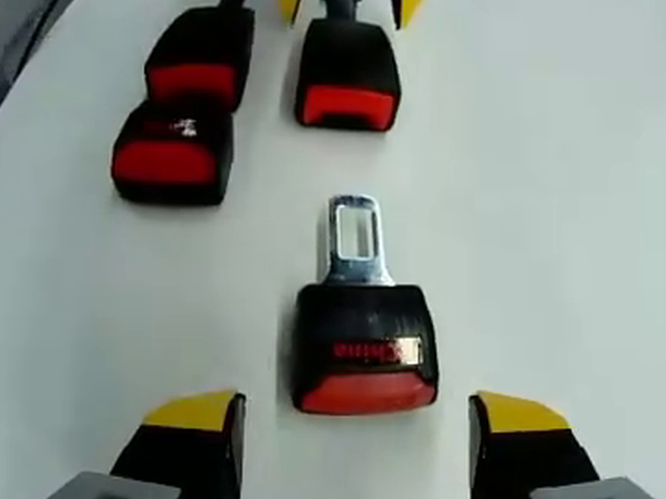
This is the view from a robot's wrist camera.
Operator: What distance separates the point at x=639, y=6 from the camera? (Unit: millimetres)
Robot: Around 406 millimetres.
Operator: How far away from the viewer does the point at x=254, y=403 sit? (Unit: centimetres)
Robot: Around 14.4 centimetres.
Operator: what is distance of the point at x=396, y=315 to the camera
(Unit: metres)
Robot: Around 0.138 metres.
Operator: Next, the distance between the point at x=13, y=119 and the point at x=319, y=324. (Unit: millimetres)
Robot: Around 227 millimetres.
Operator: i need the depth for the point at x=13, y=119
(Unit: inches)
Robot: Around 7.0 inches.
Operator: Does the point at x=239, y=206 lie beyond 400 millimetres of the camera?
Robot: No.
